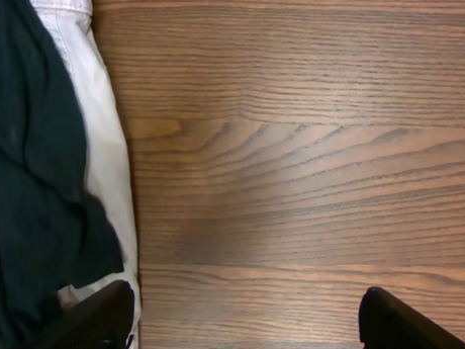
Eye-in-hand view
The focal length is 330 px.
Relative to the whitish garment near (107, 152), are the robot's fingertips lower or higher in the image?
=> lower
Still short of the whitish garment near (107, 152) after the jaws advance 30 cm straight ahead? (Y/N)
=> N
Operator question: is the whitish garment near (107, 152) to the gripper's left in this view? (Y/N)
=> Y
